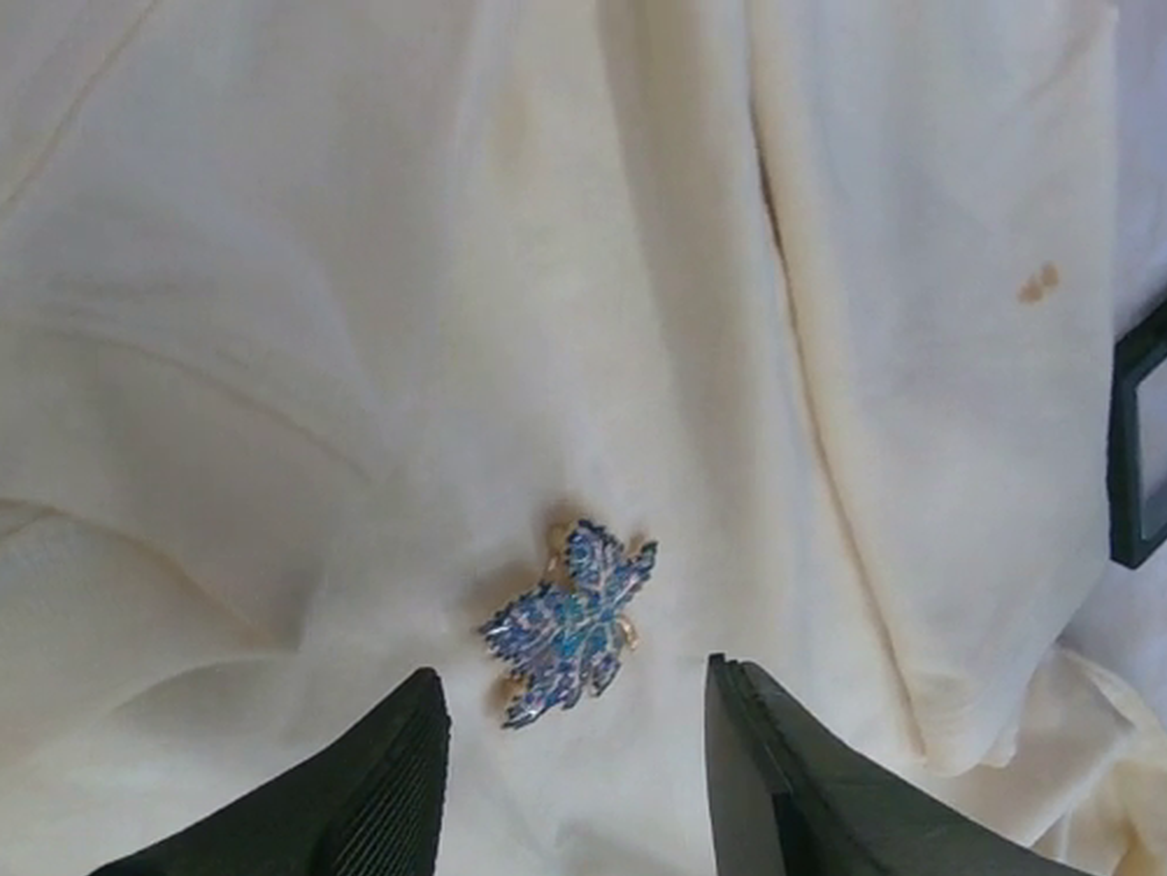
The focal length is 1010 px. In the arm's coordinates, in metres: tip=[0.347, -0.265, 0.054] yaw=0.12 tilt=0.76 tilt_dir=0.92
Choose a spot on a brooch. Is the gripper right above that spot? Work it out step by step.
Brooch: pixel (570, 623)
Spot straight below the gripper: (487, 619)
Error right in the image ≈ 0.018 m
Error up in the image ≈ -0.005 m
Image right, in the arm's axes = (cos(yaw), sin(yaw)) = (cos(0.12), sin(0.12)) = (0.993, 0.120)
Image up, in the arm's axes = (-sin(yaw), cos(yaw)) = (-0.120, 0.993)
Move = error right * image right + error up * image up = 0.018 * (0.993, 0.120) + (-0.005) * (-0.120, 0.993) = (0.018, -0.003) m
New position = tip + move = (0.347, -0.265) + (0.018, -0.003) = (0.365, -0.268) m
Length of the move = sqrt(0.018^2 + (-0.003)^2) = 0.018 m
Lined up (within 0.02 m)? 0.018 < 0.02, so yes
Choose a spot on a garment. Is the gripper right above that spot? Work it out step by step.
Garment: pixel (166, 349)
Spot straight below the gripper: (487, 619)
Error right in the image ≈ -0.048 m
Error up in the image ≈ 0.052 m
Image right, in the arm's axes = (cos(yaw), sin(yaw)) = (cos(0.12), sin(0.12)) = (0.993, 0.120)
Image up, in the arm's axes = (-sin(yaw), cos(yaw)) = (-0.120, 0.993)
Move = error right * image right + error up * image up = -0.048 * (0.993, 0.120) + 0.052 * (-0.120, 0.993) = (-0.054, 0.046) m
New position = tip + move = (0.347, -0.265) + (-0.054, 0.046) = (0.293, -0.219) m
Length of the move = sqrt((-0.054)^2 + 0.046^2) = 0.071 m
Lined up (within 0.02 m)? 0.071 >= 0.02, so no
